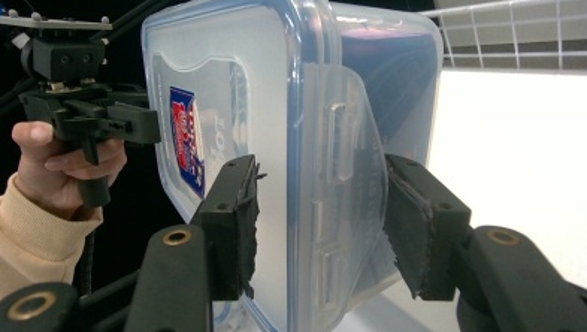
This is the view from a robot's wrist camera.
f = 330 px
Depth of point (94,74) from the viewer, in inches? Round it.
about 11 inches
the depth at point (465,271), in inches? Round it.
about 3 inches
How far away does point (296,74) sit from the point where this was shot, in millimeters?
about 80 millimeters
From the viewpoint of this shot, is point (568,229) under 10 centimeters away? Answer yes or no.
no
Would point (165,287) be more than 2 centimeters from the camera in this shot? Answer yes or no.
yes
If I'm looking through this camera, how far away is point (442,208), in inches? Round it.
about 3 inches
